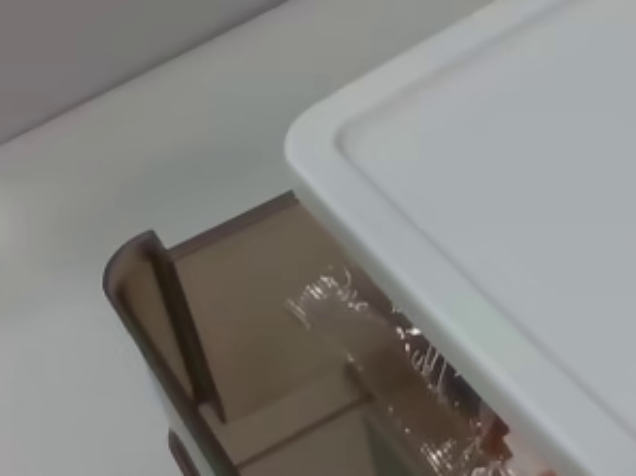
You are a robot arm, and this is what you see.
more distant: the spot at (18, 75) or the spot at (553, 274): the spot at (18, 75)
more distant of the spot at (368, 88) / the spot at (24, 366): the spot at (24, 366)
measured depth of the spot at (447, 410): 359 millimetres
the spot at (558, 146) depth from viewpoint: 370 millimetres
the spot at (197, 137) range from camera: 837 millimetres
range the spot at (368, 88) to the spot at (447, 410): 99 millimetres
